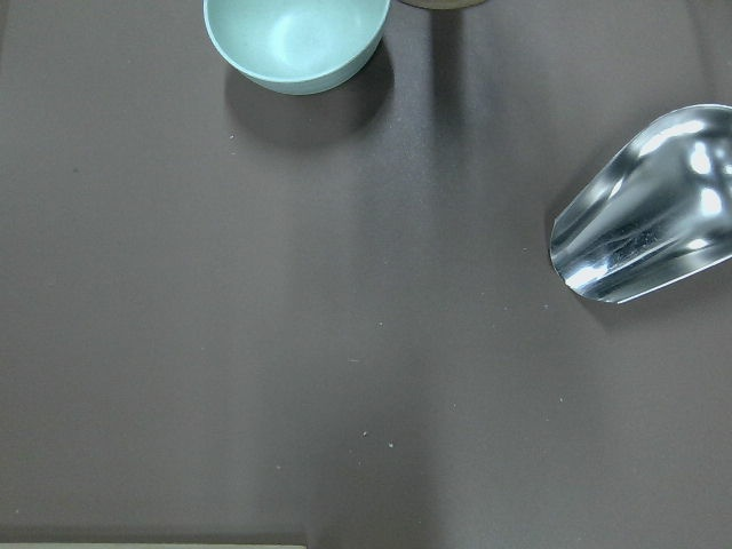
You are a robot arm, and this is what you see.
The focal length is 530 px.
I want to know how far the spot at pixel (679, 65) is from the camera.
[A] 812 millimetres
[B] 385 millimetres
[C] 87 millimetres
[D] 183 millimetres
[B]
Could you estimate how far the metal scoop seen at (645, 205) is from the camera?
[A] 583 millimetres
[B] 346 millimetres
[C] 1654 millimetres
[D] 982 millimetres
[B]
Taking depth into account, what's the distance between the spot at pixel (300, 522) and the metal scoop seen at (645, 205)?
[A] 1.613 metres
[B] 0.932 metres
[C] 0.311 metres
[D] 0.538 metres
[C]
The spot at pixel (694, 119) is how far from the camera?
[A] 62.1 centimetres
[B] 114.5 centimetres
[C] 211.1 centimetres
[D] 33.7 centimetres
[D]
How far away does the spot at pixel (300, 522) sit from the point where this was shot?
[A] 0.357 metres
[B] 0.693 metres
[A]
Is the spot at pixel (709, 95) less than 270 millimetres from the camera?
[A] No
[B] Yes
[A]
